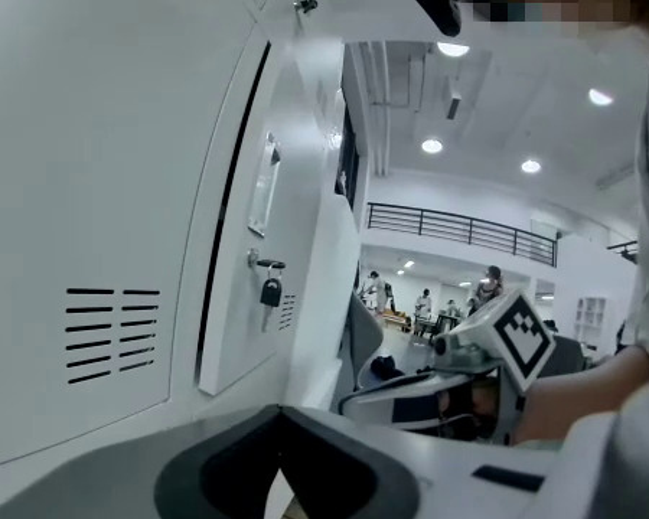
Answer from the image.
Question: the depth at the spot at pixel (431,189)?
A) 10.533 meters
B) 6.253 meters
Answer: B) 6.253 meters

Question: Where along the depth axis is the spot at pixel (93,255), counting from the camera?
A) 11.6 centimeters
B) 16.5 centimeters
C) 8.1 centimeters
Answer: C) 8.1 centimeters

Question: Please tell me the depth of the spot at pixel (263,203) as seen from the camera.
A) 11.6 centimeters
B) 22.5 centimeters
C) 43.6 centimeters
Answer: B) 22.5 centimeters

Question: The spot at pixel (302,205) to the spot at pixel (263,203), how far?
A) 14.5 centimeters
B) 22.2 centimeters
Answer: A) 14.5 centimeters

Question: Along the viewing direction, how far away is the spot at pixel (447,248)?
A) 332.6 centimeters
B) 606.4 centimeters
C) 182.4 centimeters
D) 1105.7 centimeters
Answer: B) 606.4 centimeters

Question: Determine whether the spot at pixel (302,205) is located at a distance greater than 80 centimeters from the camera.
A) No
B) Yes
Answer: A) No

